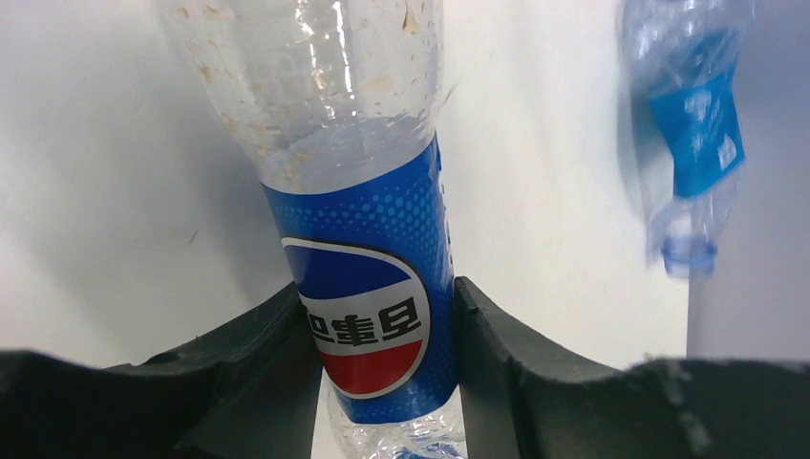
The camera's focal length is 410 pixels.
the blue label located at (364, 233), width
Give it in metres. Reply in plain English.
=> It's about 0.042 m across.
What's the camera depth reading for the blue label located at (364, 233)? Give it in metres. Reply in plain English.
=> It's roughly 0.098 m from the lens.
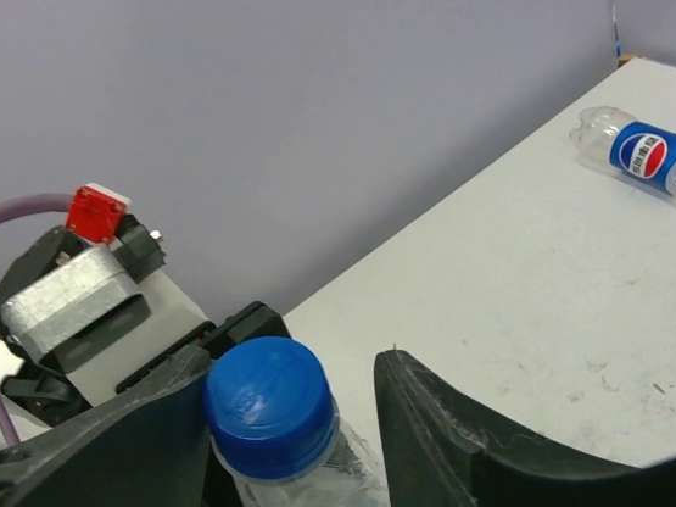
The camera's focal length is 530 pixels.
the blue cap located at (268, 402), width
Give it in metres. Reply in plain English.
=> It's about 0.028 m across.
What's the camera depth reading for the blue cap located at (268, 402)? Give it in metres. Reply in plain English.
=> It's roughly 0.118 m from the lens.
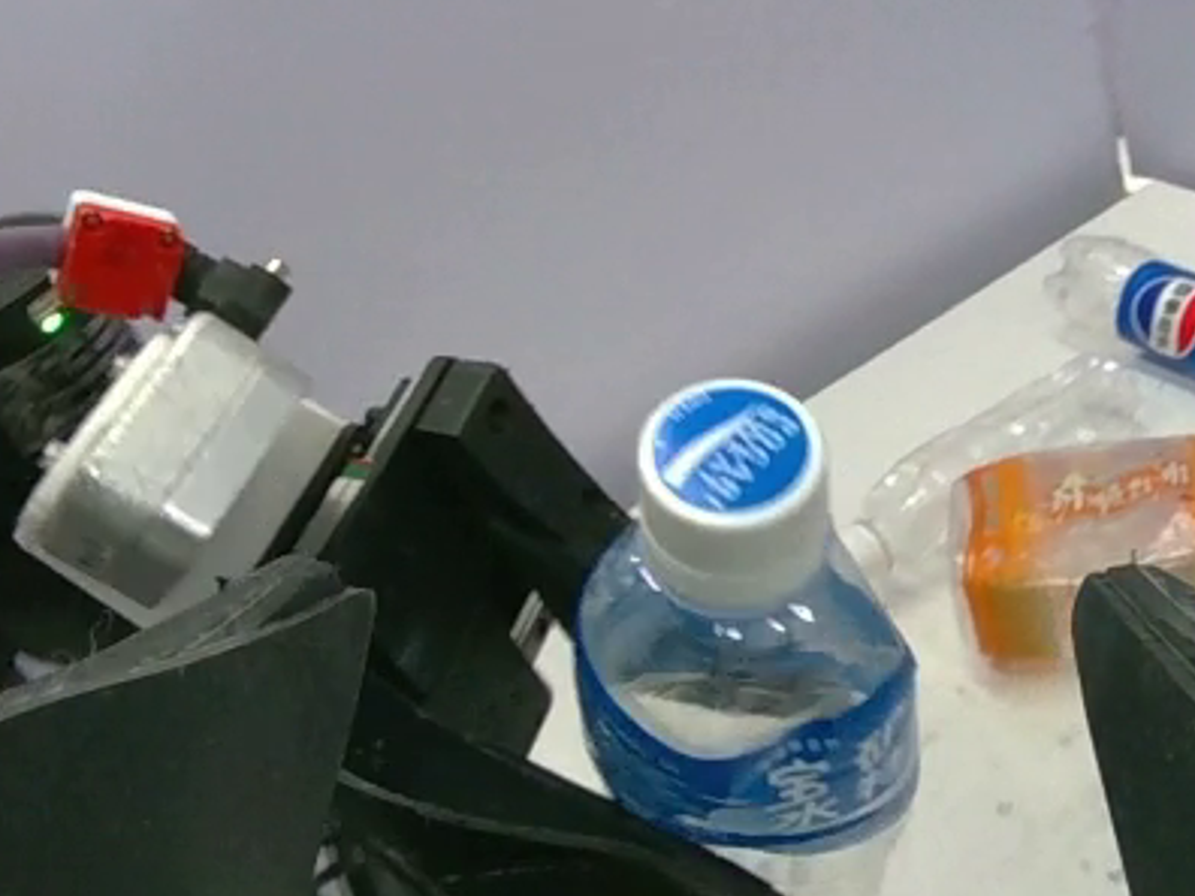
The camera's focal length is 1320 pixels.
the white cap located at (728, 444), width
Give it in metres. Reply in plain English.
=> It's about 0.028 m across.
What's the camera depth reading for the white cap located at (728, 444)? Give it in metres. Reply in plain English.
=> It's roughly 0.202 m from the lens.
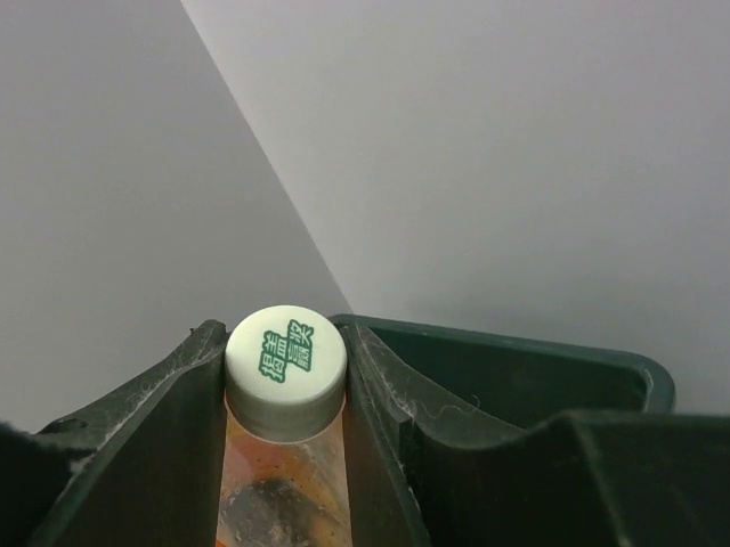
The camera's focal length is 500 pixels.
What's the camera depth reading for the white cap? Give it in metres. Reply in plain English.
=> It's roughly 0.114 m from the lens.
